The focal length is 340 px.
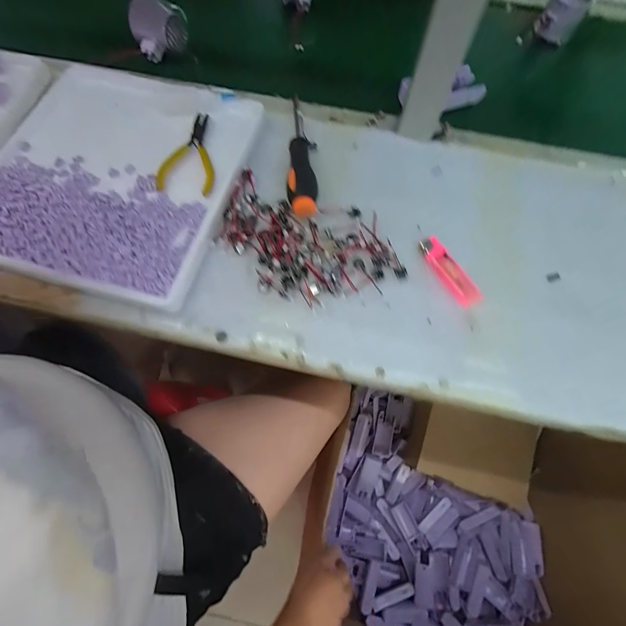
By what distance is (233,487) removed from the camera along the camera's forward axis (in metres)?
0.403

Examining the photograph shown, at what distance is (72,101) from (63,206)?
176 mm

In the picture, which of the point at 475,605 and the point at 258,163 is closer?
the point at 258,163

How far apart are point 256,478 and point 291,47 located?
618 mm

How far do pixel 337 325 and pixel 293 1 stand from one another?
1.797 ft

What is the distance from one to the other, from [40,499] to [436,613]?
0.930m

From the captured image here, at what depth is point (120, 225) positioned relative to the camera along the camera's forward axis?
13.11 inches

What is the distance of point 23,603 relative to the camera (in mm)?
155

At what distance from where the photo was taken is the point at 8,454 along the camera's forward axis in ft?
0.608

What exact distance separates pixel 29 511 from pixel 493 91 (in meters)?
0.819

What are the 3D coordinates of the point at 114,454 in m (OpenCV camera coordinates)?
(-0.175, 0.125, 0.298)

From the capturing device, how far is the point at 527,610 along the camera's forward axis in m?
0.731

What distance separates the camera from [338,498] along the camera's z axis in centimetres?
81.0

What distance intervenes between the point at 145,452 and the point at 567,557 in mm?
932

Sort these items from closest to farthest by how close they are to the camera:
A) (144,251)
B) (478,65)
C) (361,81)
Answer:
(144,251), (478,65), (361,81)

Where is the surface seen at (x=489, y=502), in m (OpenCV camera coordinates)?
(0.441, 0.473, 0.843)

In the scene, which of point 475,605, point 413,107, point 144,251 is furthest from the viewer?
point 475,605

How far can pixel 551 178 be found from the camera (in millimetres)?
397

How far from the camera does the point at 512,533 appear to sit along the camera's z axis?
78.2cm

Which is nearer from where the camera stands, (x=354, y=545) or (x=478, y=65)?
(x=478, y=65)

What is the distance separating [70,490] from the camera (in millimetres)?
200

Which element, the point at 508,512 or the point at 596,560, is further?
the point at 508,512

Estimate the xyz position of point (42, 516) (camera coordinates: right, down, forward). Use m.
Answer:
(-0.143, 0.107, 0.178)
